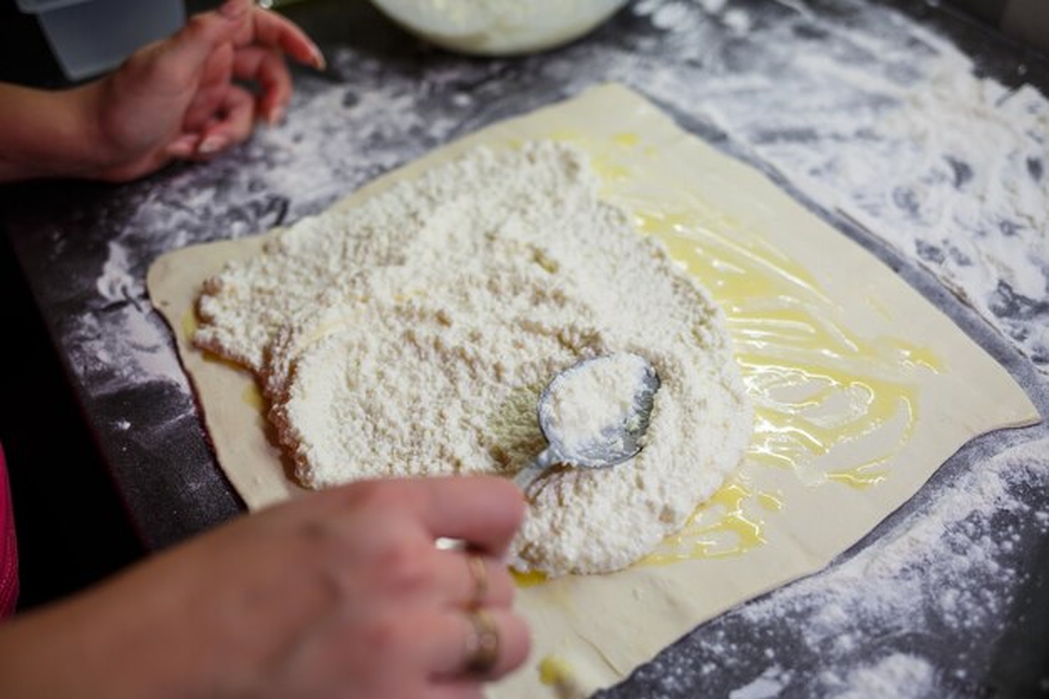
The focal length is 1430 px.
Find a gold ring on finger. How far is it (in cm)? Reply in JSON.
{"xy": [481, 644], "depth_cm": 48.0}
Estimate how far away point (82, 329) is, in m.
0.70
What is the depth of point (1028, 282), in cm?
70.1
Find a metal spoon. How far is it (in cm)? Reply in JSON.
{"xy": [605, 436], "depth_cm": 60.9}
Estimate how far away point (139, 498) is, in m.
0.63
